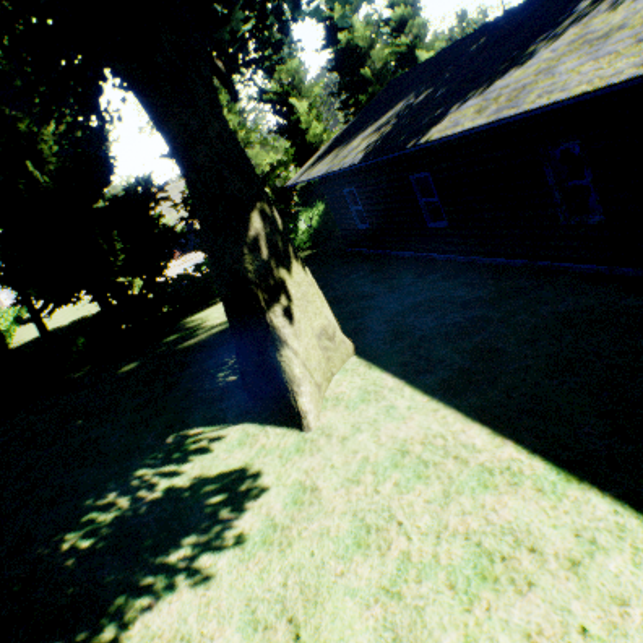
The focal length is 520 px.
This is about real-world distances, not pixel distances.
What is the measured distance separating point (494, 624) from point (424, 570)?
91cm

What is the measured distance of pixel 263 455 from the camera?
9.07m

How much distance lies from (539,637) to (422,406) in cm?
410

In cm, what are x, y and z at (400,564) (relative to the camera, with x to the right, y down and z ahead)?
(83, 255, 582)

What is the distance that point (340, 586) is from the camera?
19.2ft

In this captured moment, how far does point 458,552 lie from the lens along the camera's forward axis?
565cm

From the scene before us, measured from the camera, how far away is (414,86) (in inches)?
657

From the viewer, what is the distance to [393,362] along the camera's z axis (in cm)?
1035

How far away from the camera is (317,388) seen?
32.4ft

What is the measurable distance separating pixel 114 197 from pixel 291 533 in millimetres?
27183

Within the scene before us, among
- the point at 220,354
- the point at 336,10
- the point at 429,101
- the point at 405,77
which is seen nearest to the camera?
the point at 429,101

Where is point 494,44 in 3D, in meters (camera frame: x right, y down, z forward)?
(4.46, -7.18, 13.02)

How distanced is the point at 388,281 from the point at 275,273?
6308mm

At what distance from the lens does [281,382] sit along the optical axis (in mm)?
9789

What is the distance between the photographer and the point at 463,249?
46.2ft

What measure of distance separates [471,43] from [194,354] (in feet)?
42.7

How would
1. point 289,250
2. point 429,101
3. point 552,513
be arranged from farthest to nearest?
point 429,101 > point 289,250 > point 552,513

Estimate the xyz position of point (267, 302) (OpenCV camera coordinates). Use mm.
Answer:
(-1038, -385, 9807)

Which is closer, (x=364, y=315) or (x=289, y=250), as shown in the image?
(x=289, y=250)

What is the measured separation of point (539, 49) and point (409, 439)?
7.91 m

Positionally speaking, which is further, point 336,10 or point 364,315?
point 336,10

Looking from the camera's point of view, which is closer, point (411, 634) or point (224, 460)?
point (411, 634)

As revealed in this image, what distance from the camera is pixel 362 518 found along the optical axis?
21.9ft
